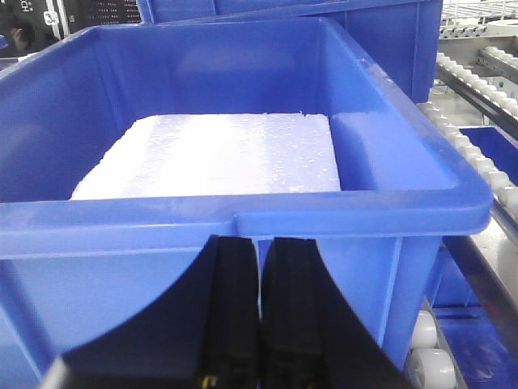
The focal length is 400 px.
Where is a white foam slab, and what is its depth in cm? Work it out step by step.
Pixel: (219, 155)
Opposite edges: (102, 158), (334, 150)
Size in the image = √((334 − 102)² + (158 − 150)²) = 232 px
True size ≈ 24.5 cm
Distance from the camera = focal length × true size ÷ size in the image = 400 × 24.5 ÷ 232 = 42.2 cm
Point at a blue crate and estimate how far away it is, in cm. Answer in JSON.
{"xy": [244, 220], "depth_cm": 16.3}
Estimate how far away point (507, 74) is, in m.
0.962
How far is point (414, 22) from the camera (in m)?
0.590
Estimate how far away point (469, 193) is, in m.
0.174
